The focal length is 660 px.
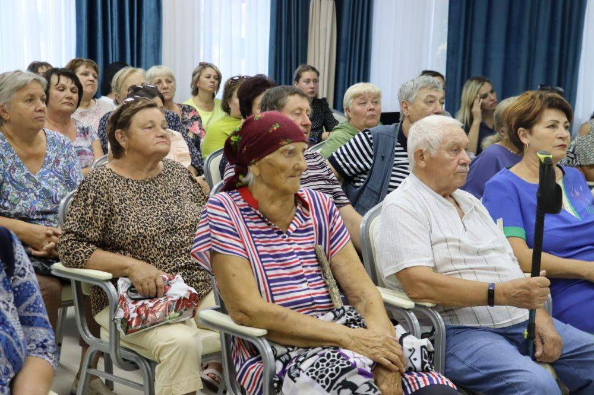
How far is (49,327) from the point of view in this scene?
4.98 ft

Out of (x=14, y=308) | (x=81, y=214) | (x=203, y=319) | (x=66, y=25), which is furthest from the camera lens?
(x=66, y=25)

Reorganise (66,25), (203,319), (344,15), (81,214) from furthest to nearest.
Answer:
(344,15), (66,25), (81,214), (203,319)

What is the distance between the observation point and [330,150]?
3881mm

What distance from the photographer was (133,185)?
2.51 m

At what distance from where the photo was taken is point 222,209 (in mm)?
1886

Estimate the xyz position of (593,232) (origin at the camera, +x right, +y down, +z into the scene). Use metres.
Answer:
(1.16, 0.14, 2.59)

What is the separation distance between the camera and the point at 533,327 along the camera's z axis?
2.10 meters

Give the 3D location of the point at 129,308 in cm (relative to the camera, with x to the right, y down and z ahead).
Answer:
(-56, 37, 222)

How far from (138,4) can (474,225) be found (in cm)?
465

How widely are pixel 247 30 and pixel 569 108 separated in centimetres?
476

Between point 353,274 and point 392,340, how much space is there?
0.26 metres

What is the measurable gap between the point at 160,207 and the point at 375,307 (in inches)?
39.4

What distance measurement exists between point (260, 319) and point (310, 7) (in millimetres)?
6141

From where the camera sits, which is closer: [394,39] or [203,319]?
[203,319]

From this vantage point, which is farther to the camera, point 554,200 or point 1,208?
point 1,208

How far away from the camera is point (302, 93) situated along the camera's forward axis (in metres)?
2.95

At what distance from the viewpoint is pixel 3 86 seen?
287cm

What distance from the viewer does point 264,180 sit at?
1933 millimetres

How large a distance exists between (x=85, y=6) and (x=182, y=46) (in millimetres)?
1096

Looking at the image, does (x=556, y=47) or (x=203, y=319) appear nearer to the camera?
(x=203, y=319)

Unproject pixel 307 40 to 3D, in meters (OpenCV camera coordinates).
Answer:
(0.12, -1.78, 7.47)

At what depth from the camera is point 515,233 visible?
8.18ft
